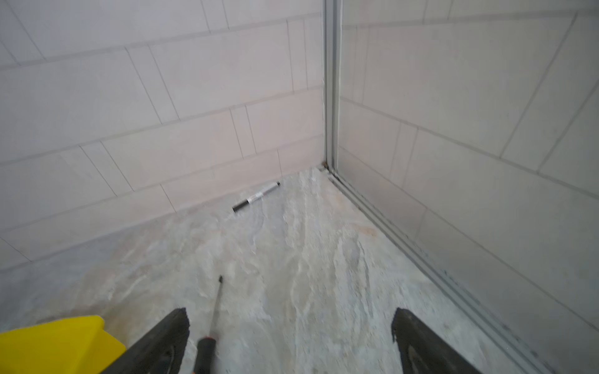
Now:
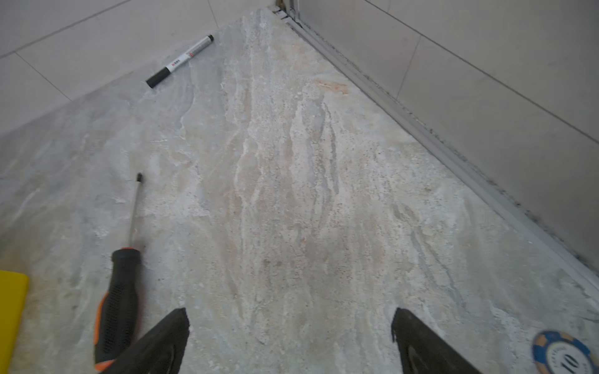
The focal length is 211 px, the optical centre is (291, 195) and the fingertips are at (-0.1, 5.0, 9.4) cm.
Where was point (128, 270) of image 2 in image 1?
[207, 357]
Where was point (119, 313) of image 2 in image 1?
out of view
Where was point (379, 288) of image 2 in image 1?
out of view
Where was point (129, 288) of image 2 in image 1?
[207, 373]
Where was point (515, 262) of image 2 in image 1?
out of view
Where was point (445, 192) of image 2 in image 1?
[462, 331]
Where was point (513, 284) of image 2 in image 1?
out of view
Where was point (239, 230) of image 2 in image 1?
[293, 337]
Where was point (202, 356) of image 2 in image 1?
out of view
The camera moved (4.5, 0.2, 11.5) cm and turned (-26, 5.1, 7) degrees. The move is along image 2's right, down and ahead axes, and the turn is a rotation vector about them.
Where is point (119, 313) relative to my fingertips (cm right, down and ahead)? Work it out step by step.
In image 1: out of view, so can't triangulate
Depth ≈ 19.9 cm
Right of the camera ≈ -16.3 cm
Down from the camera ≈ 10.4 cm
From the fingertips = (right, down, depth) − fingertips = (-16.3, 10.4, 19.9) − (-0.1, 5.0, 9.4) = (-16.2, 5.4, 10.5) cm
Is that point where the fingertips would close? no
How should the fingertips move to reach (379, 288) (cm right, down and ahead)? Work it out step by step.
In image 1: out of view, so can't triangulate
Depth ≈ 19.3 cm
Right of the camera ≈ 8.1 cm
Down from the camera ≈ 8.0 cm
From the fingertips = (right, down, depth) − fingertips = (8.1, 8.0, 19.3) − (-0.1, 5.0, 9.4) = (8.2, 3.0, 9.9) cm
Is that point where the fingertips would close? no
